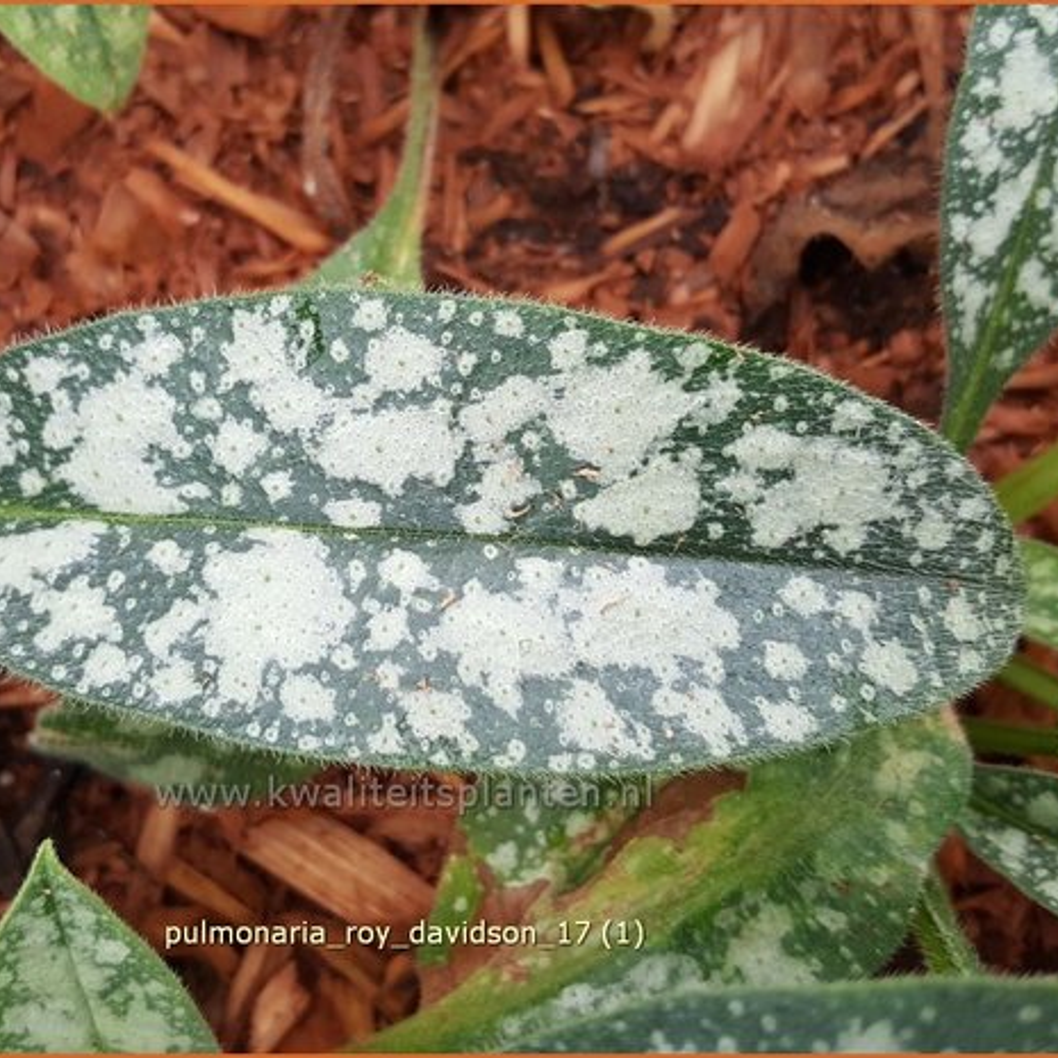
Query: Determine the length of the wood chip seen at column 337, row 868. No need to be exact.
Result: 3 centimeters
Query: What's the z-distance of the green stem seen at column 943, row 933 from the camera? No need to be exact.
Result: 31 centimeters
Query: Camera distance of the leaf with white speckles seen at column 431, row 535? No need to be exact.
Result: 29 centimeters
